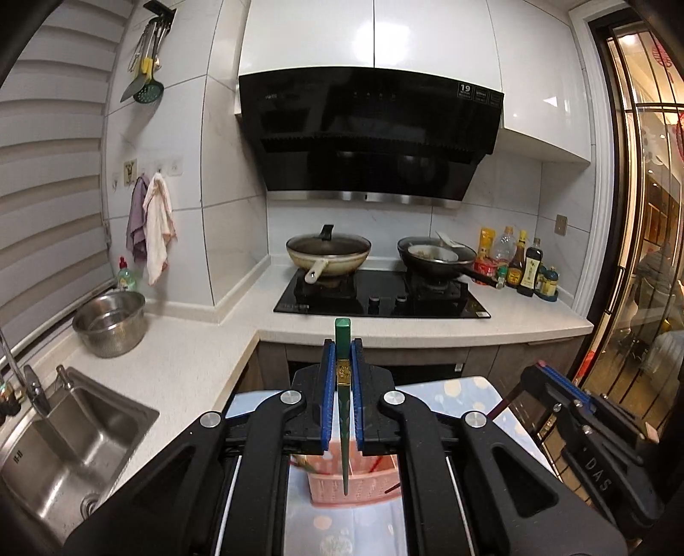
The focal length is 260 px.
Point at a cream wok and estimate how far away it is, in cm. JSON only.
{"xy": [328, 257], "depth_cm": 87.2}
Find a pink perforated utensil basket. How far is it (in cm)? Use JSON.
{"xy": [355, 486], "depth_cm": 28.7}
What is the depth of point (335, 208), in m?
1.20
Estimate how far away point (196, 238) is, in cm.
66.9
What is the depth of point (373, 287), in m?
1.06
